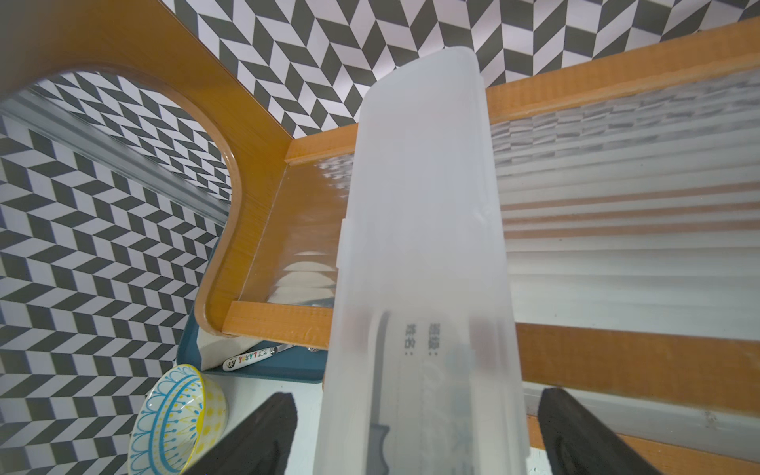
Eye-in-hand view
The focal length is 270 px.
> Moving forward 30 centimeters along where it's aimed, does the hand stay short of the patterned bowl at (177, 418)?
No.
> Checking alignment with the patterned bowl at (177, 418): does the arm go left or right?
Aligning the TCP with the patterned bowl at (177, 418) requires a shift to the left.
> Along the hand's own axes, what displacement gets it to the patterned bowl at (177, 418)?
The hand-frame displacement from the fingertips to the patterned bowl at (177, 418) is 29.1 centimeters to the left, 26.3 centimeters down and 15.5 centimeters forward.
